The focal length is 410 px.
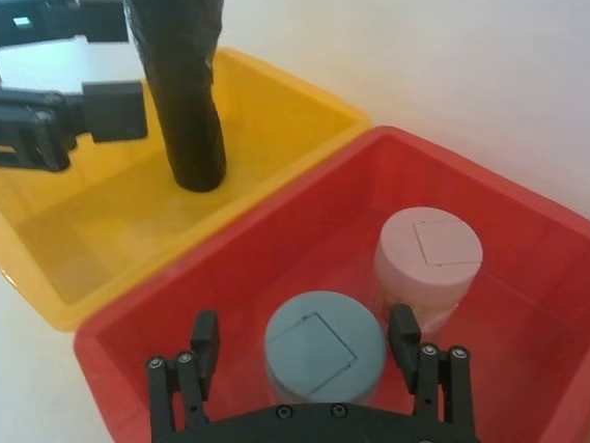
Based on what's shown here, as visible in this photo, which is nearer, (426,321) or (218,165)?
(426,321)

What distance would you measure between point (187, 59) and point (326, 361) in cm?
20.0

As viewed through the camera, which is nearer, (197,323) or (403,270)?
(197,323)

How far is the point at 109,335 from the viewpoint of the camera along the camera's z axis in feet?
0.618

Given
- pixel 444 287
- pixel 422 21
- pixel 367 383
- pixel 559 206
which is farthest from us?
pixel 422 21

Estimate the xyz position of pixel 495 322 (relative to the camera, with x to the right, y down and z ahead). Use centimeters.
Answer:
(12.8, 6.4, 26.1)

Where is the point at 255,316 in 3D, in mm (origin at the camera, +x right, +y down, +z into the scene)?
(-26, 62, 264)

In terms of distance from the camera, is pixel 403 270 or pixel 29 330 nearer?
pixel 403 270

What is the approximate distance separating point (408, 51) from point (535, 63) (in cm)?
9.3

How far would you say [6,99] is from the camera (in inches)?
6.75

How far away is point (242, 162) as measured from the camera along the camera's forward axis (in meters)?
0.371

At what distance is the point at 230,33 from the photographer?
451 millimetres

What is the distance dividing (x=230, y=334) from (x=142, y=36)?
0.190 m

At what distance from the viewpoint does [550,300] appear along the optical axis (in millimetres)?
261

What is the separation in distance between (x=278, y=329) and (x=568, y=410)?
12.0cm

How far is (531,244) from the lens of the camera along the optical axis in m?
0.253

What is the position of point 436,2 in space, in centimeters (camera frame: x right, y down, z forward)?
(9.8, -15.3, 28.7)

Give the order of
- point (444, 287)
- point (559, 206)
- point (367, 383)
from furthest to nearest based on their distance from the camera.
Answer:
point (559, 206) → point (444, 287) → point (367, 383)

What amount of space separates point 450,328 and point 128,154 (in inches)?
11.58

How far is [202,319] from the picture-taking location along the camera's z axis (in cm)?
16.2

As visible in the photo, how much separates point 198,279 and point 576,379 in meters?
0.180

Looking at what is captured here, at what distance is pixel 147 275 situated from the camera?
0.209 meters

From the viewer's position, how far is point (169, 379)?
141 millimetres
